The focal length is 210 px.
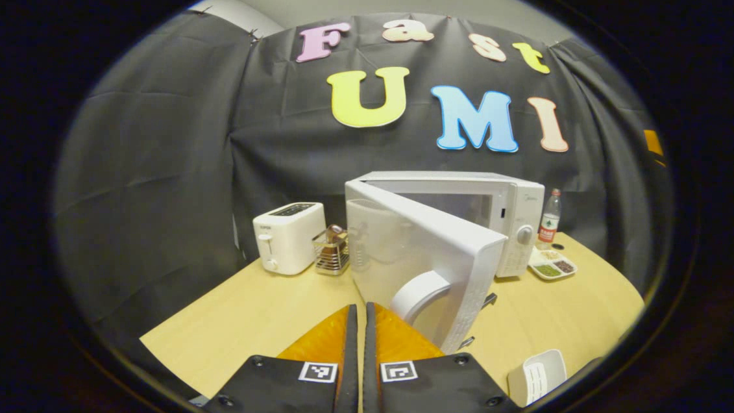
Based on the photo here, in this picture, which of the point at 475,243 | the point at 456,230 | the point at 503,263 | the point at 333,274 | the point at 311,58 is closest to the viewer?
the point at 475,243

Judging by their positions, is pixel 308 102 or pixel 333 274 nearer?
pixel 333 274

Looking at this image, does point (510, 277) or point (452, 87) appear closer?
point (510, 277)

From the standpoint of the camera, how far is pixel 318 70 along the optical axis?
2.424 ft

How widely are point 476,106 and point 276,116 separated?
861 mm

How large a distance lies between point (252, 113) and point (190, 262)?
807 millimetres

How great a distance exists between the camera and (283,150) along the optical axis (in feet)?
2.626

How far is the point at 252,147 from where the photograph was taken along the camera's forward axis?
2.666 ft

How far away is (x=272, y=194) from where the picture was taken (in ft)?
2.783

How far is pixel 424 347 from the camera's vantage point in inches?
3.03

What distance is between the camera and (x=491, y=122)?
2.205 feet

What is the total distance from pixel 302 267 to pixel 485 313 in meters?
0.481

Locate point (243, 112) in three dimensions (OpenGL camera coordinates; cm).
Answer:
(-60.0, 53.1, -79.1)

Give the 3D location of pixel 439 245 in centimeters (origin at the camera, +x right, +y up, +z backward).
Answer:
(4.9, -2.9, -13.1)

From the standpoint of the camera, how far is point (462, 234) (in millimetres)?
120

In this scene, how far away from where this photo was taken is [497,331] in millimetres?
251

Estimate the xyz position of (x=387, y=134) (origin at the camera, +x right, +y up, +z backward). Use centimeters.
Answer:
(7.8, 31.0, -74.4)

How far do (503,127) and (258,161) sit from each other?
1.071m

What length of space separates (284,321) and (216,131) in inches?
35.88

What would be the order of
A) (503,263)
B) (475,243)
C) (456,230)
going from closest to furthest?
(475,243) → (456,230) → (503,263)

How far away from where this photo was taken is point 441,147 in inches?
28.66

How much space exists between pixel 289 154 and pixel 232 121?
40.8 cm

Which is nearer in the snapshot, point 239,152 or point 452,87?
point 452,87
